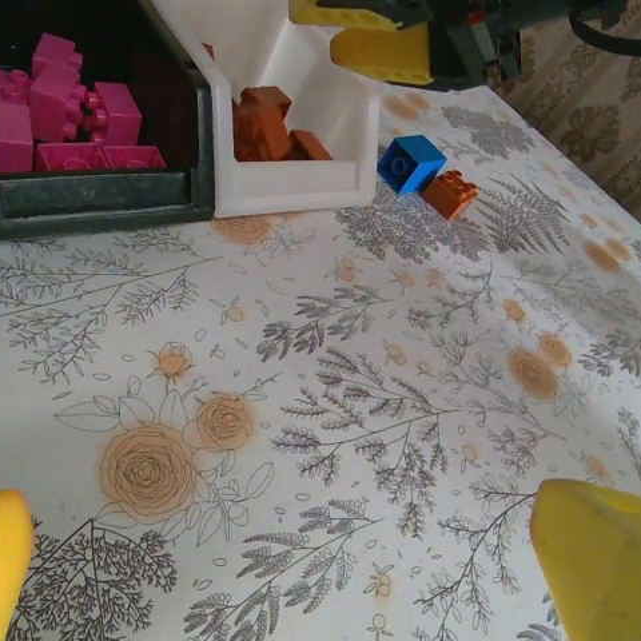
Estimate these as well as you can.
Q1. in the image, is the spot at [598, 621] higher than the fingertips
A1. No.

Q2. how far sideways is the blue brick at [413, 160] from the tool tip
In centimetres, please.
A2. Looks like 10.8 cm right.

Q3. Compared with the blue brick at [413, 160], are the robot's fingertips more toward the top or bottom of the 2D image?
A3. The robot's fingertips are closer to the bottom edge than the blue brick at [413, 160].

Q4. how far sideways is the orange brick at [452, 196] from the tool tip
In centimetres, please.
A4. Looks like 14.2 cm right.

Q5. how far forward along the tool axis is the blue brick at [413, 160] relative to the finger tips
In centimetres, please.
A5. 34.9 cm forward.

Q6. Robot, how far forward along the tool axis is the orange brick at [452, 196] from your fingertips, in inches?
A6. The orange brick at [452, 196]: 13.6 in.

